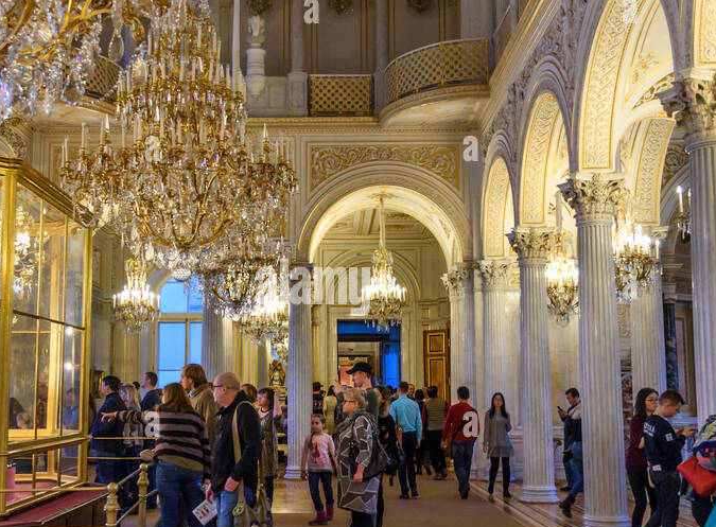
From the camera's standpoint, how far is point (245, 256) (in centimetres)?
991

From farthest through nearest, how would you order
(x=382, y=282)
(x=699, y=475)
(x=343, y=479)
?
1. (x=382, y=282)
2. (x=343, y=479)
3. (x=699, y=475)

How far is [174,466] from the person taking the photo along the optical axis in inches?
229

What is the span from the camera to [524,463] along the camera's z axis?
11297mm

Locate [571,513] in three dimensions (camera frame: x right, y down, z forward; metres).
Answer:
(2.63, 3.11, 9.87)

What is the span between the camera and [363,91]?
15.2 m

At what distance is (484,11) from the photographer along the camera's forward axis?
1511cm

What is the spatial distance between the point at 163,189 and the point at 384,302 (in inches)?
377

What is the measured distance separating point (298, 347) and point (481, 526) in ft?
20.5

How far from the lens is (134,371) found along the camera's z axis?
60.7 feet

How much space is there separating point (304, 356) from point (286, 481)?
2.27m

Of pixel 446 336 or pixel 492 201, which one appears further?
pixel 446 336

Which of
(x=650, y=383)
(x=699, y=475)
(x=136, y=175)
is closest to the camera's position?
(x=699, y=475)

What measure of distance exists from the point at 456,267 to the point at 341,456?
32.3 ft

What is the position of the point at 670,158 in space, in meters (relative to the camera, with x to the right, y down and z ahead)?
(5.82, -1.92, 15.65)

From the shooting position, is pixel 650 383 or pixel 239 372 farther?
pixel 239 372

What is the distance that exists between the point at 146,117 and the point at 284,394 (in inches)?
527

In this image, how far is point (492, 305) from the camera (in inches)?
568

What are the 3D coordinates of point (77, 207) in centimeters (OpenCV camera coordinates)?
(-285, -56, 812)

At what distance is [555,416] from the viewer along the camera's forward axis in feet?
48.6

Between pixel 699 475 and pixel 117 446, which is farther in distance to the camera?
pixel 117 446

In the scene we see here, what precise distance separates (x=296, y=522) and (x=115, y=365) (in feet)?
32.9

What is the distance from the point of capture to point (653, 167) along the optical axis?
512 inches
